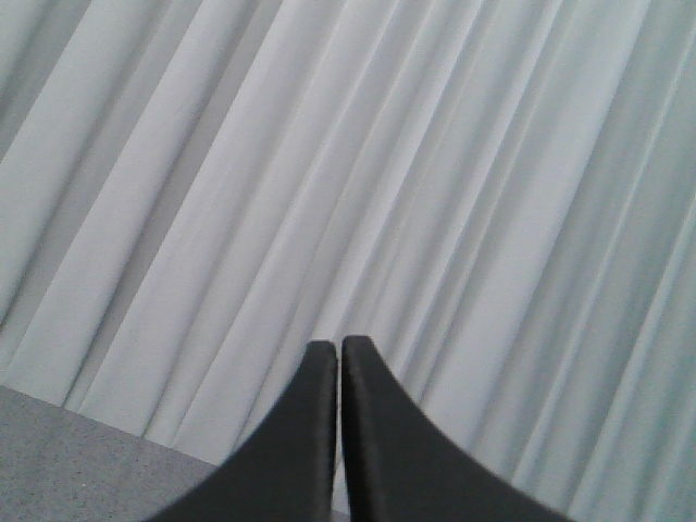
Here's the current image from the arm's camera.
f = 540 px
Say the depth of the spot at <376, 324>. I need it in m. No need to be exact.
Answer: Roughly 0.86 m from the viewpoint.
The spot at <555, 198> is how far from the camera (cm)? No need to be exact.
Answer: The camera is 90 cm from the spot at <555, 198>.
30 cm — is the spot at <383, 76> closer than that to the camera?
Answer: No
